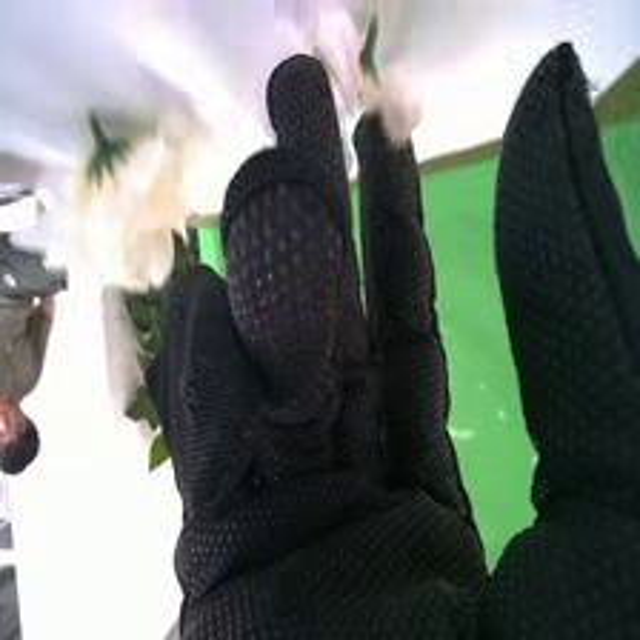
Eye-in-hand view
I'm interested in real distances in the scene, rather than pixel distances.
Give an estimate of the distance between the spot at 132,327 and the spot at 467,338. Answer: ~2.55 m
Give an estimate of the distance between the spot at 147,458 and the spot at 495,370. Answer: ~2.62 m
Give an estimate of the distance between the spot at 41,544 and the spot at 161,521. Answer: ~0.85 m
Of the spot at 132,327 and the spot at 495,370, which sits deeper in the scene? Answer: The spot at 132,327
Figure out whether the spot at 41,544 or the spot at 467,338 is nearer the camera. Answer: The spot at 467,338
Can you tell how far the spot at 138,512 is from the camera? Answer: ~2.61 m
